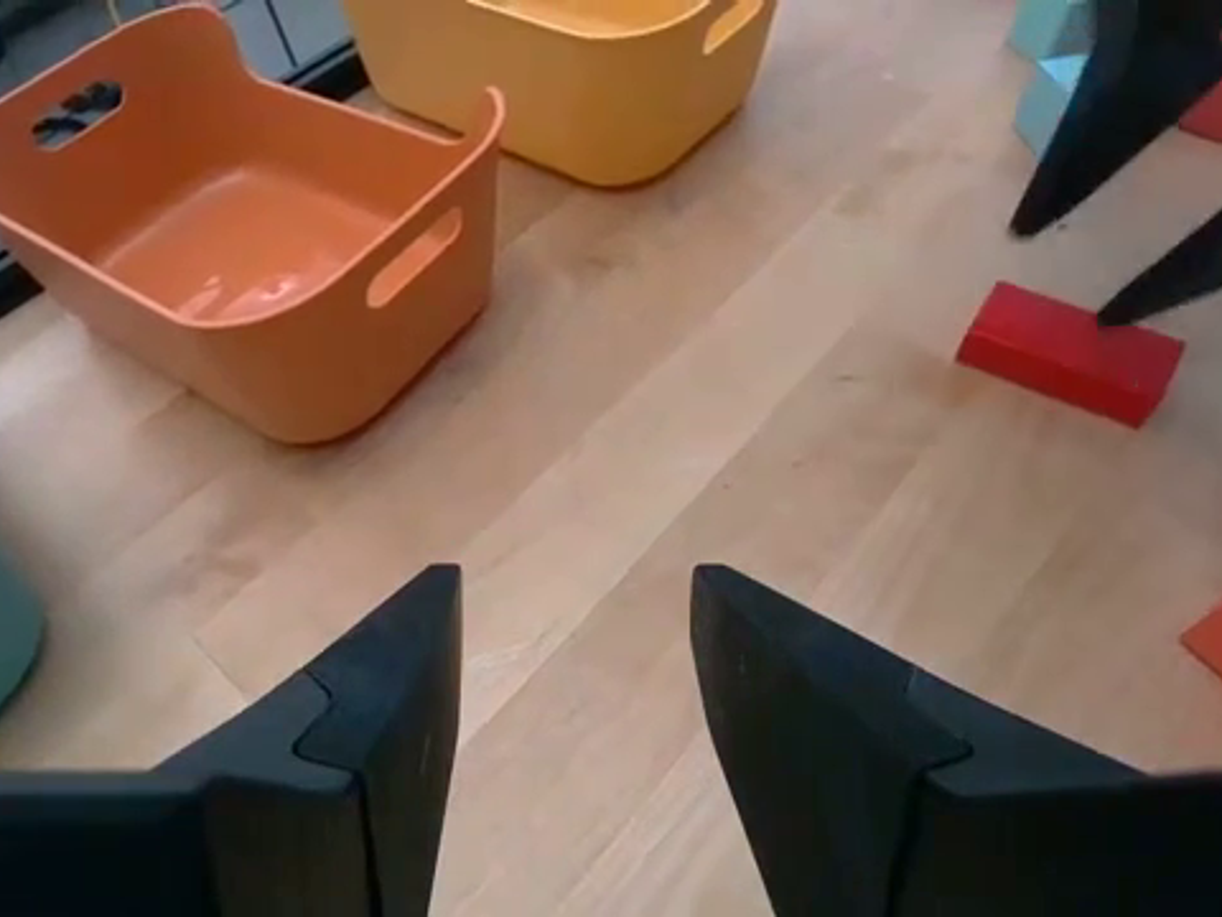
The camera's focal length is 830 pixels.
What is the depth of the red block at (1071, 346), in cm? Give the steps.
True span ≈ 3.2 cm
Endpoints: (1054, 395), (1084, 311)
Span in the image = √((1084 − 1054)² + (395 − 311)²) = 89 px
Depth = focal length × true span ÷ span in the image = 830 × 3.2 ÷ 89 = 29.8 cm
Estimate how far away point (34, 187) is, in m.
0.35
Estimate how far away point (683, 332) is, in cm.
31.9
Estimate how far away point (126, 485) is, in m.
0.31
